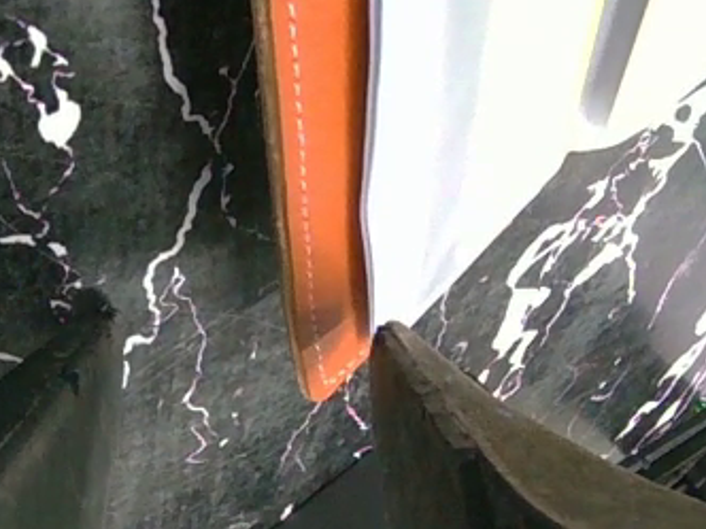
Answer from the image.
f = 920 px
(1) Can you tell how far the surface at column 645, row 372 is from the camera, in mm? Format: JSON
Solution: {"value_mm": 380}
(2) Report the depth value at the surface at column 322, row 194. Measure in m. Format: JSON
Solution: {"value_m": 0.121}
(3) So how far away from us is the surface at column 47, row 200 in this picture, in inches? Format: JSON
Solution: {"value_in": 4.8}
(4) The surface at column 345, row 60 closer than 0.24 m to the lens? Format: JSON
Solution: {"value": true}
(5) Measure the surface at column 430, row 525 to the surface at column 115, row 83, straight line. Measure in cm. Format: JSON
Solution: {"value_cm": 6.6}
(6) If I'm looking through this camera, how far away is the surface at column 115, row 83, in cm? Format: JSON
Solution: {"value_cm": 11.5}
